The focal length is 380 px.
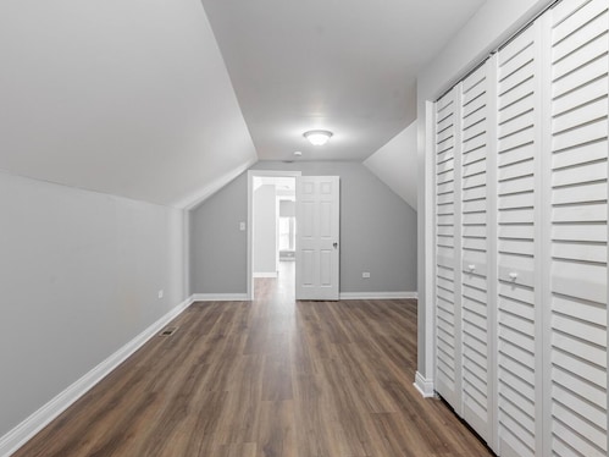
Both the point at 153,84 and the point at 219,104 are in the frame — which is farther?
the point at 219,104

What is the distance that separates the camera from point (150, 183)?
342 cm

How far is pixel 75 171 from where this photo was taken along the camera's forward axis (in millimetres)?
2271

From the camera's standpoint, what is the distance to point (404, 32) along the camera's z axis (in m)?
2.21

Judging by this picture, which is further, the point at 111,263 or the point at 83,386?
the point at 111,263

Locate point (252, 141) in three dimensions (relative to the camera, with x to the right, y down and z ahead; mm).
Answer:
(-658, -1095, 4722)

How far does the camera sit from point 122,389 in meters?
2.63

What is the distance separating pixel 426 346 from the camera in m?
2.59

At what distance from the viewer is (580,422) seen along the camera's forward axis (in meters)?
1.33

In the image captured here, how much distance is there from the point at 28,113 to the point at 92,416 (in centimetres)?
174

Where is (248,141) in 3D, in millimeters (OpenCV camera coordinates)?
(-685, -1065, 4593)

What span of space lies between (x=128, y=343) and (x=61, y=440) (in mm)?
1397

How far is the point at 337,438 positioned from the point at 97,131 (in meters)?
2.11

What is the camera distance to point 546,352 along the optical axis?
1486mm

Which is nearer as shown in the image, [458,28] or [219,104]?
[458,28]

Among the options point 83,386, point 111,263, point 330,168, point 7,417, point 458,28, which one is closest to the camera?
point 7,417

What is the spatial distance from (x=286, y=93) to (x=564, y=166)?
228 cm

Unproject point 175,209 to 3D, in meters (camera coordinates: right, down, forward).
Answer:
(-1.69, -0.25, 4.91)

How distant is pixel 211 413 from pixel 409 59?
8.55 feet

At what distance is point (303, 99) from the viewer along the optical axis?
331cm

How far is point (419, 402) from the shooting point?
8.03 ft

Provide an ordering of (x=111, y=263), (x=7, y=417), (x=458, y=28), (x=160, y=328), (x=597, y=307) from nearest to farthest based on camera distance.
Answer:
(x=597, y=307)
(x=7, y=417)
(x=458, y=28)
(x=111, y=263)
(x=160, y=328)

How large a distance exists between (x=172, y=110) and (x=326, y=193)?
383 centimetres
